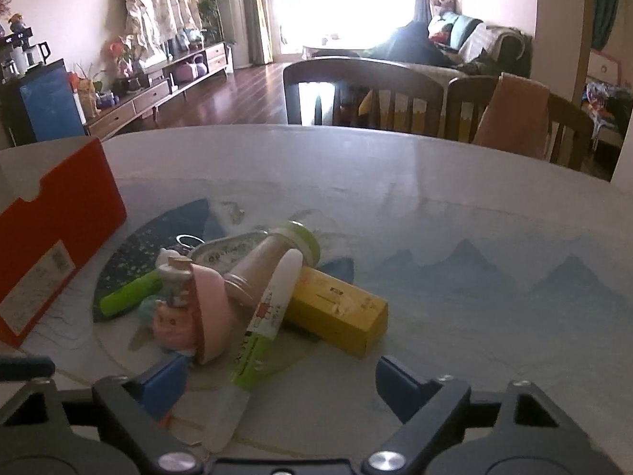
**To grasp the yellow box at (332, 309), what opening width is needed?**
42 millimetres

**Please tell me how long the yellow box at (332, 309) is.**
68 millimetres

**I want to know how far the cardboard box at (24, 221) is from the camera.**
254 millimetres

